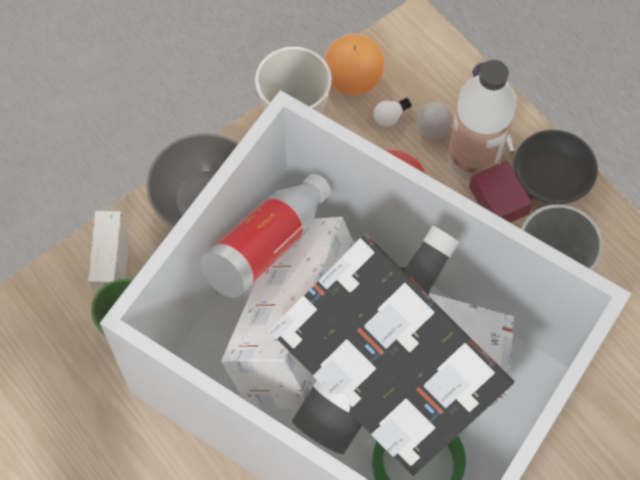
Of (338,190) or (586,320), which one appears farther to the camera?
(338,190)

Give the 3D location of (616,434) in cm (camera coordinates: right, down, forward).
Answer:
(31.9, 20.9, 139.9)

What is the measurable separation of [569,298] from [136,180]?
1112mm

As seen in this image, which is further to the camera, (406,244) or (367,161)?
(406,244)

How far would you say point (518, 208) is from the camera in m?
1.473

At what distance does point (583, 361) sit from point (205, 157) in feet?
1.748

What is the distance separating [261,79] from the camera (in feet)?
4.866

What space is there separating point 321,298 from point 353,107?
16.20 inches

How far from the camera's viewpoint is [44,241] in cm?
218.4

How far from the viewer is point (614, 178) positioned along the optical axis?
223.4 cm

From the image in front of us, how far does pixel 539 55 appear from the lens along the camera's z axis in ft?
7.654

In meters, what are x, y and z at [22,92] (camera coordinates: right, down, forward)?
(-0.526, -0.261, 2.300)

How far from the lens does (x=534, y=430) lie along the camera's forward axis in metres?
1.174

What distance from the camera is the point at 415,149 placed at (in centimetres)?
153.8

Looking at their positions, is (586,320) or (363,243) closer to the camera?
(363,243)

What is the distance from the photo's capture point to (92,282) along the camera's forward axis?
139.1 centimetres

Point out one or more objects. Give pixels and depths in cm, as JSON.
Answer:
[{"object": "book", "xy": [391, 355], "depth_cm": 120.6}, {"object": "block", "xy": [501, 192], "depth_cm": 148.1}]

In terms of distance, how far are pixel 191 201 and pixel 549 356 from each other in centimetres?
44.3
